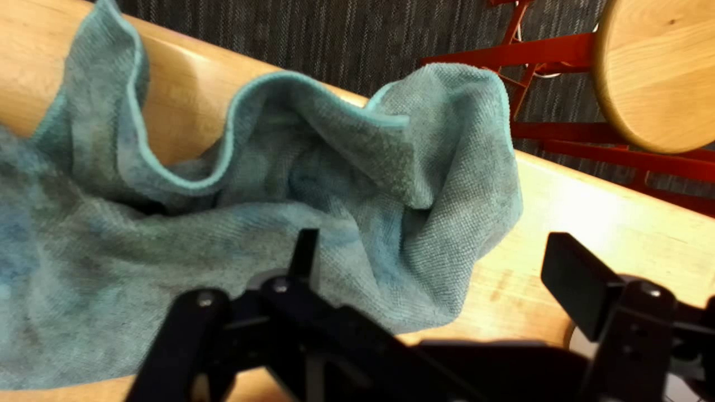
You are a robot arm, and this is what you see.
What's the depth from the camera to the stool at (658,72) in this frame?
about 63.4 cm
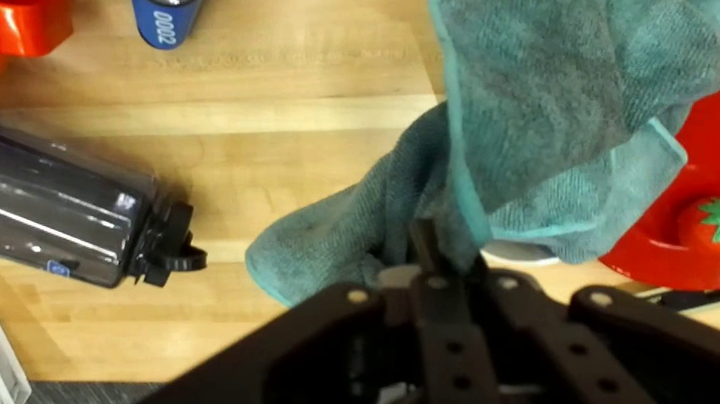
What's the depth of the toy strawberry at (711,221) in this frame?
about 40.6 cm
